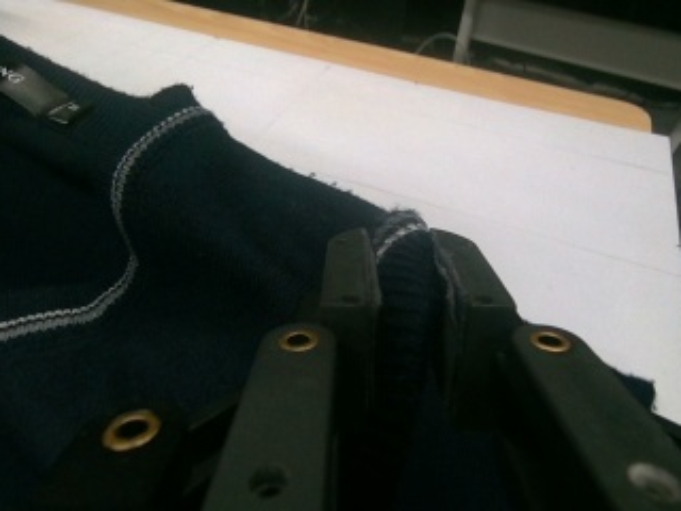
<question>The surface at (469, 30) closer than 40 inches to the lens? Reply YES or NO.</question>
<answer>NO.</answer>
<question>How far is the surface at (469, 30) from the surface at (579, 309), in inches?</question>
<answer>60.1</answer>
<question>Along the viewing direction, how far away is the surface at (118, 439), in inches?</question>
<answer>2.3</answer>
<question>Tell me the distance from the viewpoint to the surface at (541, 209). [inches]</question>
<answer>11.3</answer>
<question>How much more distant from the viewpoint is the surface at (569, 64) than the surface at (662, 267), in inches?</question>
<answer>49.3</answer>
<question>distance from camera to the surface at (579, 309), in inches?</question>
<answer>9.2</answer>
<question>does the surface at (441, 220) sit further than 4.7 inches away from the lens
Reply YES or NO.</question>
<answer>YES.</answer>
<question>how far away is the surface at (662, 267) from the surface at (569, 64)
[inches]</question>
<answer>60.0</answer>
